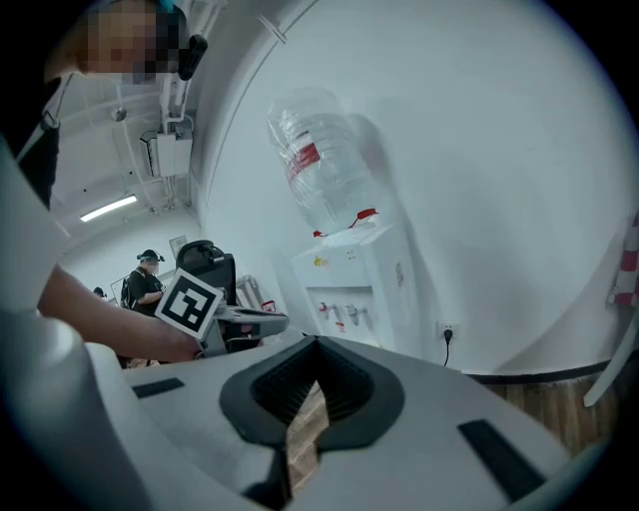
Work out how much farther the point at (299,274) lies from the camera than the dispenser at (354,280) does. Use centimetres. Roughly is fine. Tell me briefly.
The gap is 14 cm.
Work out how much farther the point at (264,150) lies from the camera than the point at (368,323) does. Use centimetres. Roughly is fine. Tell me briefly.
The gap is 39 cm.
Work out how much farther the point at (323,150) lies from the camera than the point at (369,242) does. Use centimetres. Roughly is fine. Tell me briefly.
The gap is 6 cm.
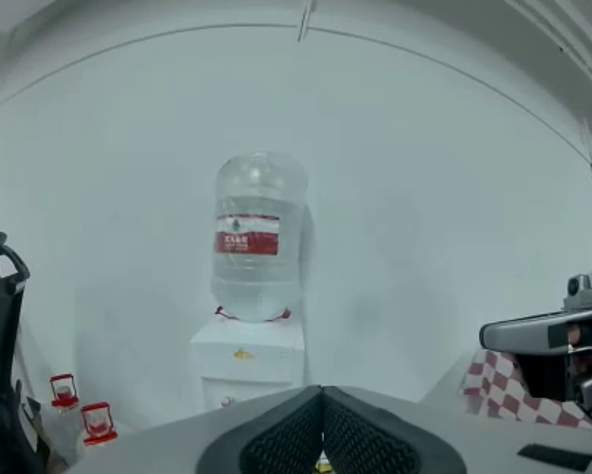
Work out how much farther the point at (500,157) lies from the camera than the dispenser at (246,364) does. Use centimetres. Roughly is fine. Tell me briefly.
The gap is 37 cm.
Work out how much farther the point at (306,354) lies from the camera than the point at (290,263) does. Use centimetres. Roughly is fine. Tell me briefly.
The gap is 14 cm.
